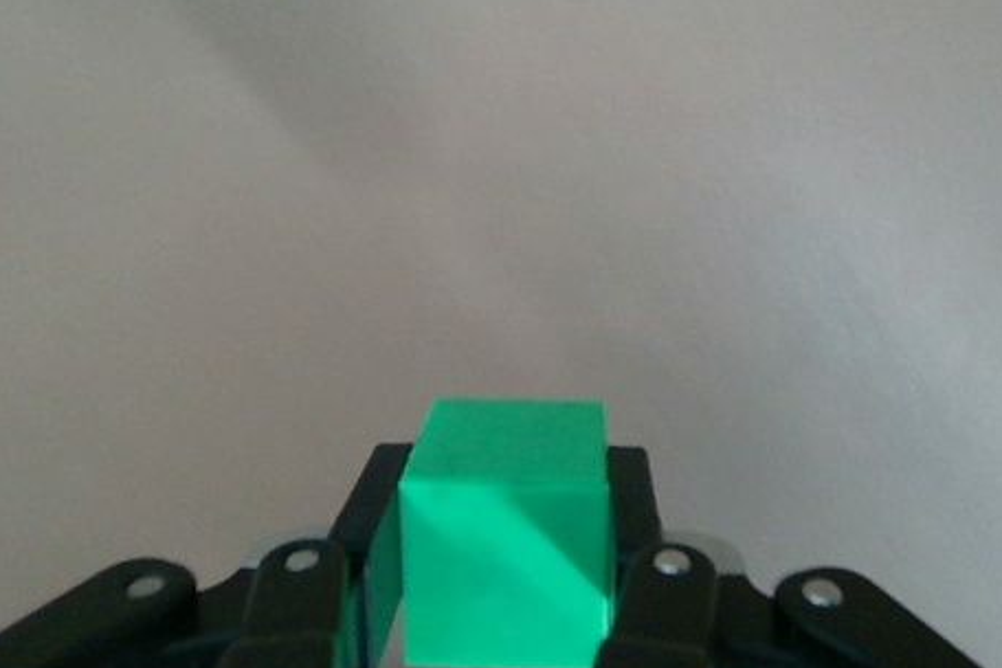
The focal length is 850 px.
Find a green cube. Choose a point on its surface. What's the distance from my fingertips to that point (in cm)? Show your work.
Where the fingertips would meet: at (509, 531), depth ~ 16.4 cm
Green cube: at (504, 486), depth ~ 13.4 cm
Forward = object depth - fingertip depth = 13.4 - 16.4 = -3.0 cm
Right of the fingertips ~ 0.1 cm
Down from the fingertips ~ -1.8 cm
Straight-line distance = sqrt(forward**2 + right**2 + down**2) = sqrt((-3.0)**2 + 0.1**2 + (-1.8)**2) = 3.5 cm
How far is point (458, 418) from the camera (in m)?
0.158
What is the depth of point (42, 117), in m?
0.285
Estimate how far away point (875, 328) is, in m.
0.300
